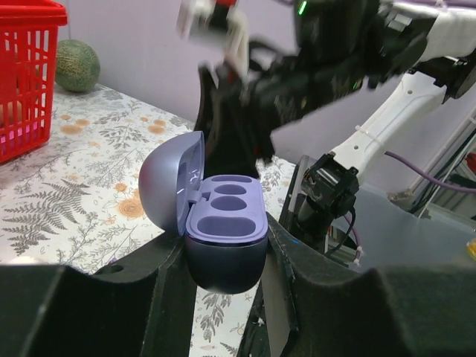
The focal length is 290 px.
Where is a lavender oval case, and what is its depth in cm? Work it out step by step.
Pixel: (217, 211)
Edges: (162, 143), (260, 277)
Apparent size = sqrt((260 - 162)**2 + (277 - 143)**2) = 166 px
Actual size ~ 5.6 cm
Distance = focal length * actual size / apparent size = 290 * 5.6 / 166 = 9.8 cm
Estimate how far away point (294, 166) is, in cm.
74.4
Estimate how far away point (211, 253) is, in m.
0.09
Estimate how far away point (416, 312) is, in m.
0.03
